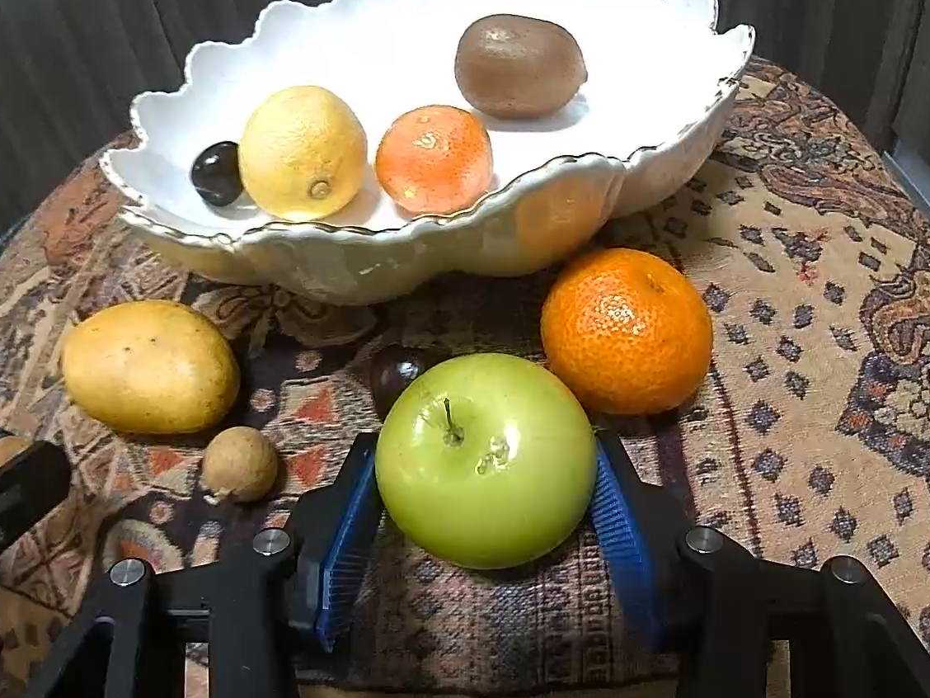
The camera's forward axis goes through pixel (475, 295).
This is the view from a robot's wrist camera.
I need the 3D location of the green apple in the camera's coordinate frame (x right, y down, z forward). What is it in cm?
[0.0, 2.8, 9.4]

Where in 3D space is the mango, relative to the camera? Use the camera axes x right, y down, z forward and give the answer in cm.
[-10.7, 1.8, 13.6]

